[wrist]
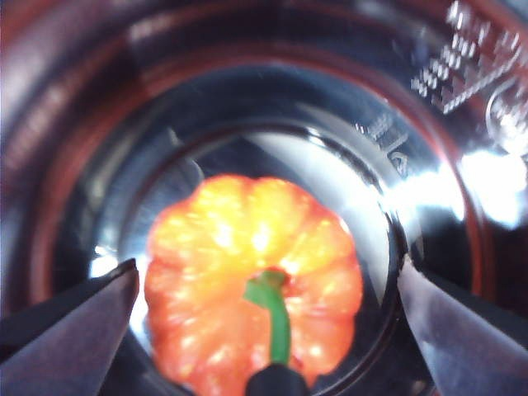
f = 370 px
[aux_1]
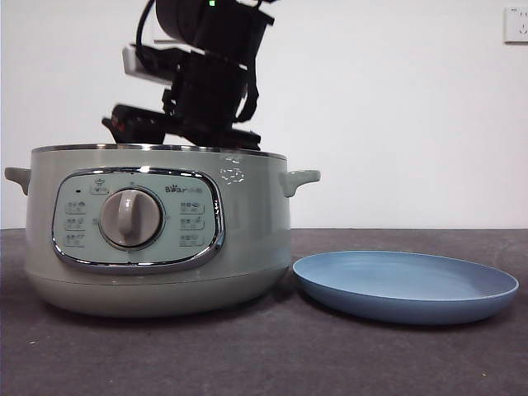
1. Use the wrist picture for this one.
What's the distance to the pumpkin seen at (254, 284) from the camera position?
around 4.0 inches
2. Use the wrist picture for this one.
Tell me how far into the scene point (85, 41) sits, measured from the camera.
around 4.6 inches
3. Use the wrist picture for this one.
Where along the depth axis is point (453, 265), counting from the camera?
around 6.0 inches
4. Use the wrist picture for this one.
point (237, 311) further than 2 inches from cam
yes
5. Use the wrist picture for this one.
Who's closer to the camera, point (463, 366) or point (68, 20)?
point (463, 366)
